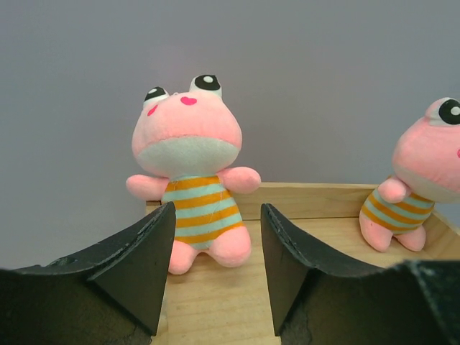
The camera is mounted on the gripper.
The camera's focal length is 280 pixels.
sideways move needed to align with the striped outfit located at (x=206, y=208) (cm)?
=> Left by 1.7 centimeters
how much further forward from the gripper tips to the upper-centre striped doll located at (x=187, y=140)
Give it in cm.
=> 10.9 centimeters
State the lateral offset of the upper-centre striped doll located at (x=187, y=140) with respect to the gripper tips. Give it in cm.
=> Left by 3.4 centimeters
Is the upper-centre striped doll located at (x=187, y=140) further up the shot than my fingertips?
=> Yes
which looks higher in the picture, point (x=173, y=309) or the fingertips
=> The fingertips
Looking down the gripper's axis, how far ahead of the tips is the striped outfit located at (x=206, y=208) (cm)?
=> 6.9 centimeters
